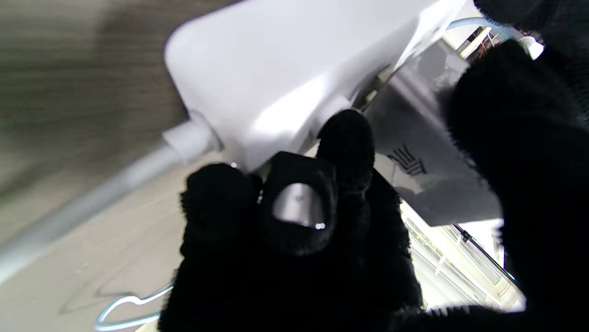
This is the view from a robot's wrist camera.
Prompt: Do you see a white power strip anywhere? (Y/N)
Response: Y

Prompt: If you measured straight from the spot at pixel column 49, row 194 to the spot at pixel column 322, row 87 with a ruler, what would you get? No need to be exact.
Response: Around 77 mm

Prompt: What's the z-distance of the spot at pixel column 340, row 120 from the camera? No need to be exact.
Response: Around 78 mm

